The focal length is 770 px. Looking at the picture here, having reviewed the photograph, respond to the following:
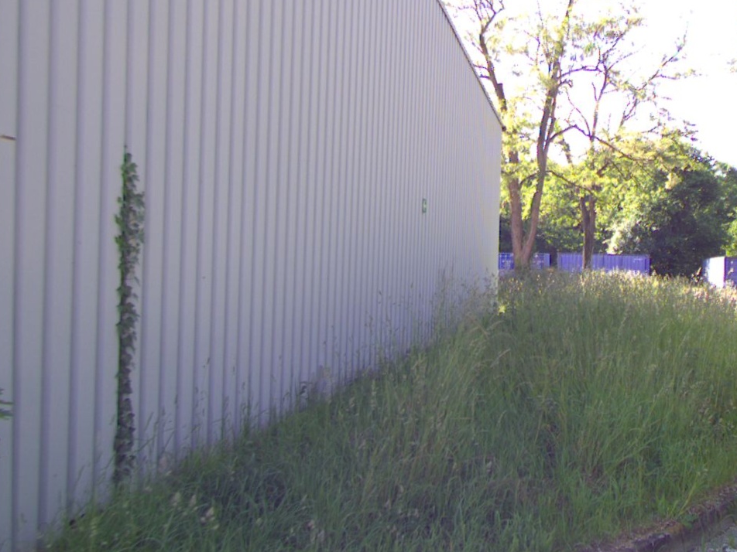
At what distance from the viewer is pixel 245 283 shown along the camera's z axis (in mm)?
5454

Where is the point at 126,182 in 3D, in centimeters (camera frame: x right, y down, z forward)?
(-122, -46, 414)

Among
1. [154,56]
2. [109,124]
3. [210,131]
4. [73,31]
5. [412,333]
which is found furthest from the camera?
[412,333]

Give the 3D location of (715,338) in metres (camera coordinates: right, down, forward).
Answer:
(3.16, 0.55, 6.66)

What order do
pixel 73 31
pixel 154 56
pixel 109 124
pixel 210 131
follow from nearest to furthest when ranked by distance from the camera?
pixel 73 31
pixel 109 124
pixel 154 56
pixel 210 131

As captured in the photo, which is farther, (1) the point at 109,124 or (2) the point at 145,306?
(2) the point at 145,306

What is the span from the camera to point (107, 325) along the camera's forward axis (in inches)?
159

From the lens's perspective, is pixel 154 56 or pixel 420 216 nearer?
pixel 154 56

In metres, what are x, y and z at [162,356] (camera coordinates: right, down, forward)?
(-1.15, 0.44, 4.52)

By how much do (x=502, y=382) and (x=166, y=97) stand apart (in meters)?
3.54

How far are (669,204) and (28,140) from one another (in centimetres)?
7078

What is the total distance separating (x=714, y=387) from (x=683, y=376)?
34 centimetres

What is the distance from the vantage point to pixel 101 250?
4.03 metres

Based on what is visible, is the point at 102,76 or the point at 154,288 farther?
the point at 154,288

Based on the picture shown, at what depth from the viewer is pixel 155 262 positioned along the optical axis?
4.43 meters

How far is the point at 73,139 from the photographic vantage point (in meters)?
3.77

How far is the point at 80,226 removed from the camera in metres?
3.85

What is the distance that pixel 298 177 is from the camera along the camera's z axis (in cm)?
627

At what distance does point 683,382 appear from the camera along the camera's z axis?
5955 millimetres

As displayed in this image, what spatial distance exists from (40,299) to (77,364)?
15.8 inches

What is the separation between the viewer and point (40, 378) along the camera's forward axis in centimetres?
360

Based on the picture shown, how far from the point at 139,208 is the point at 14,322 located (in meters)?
0.99

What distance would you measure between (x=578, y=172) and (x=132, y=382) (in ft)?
86.0
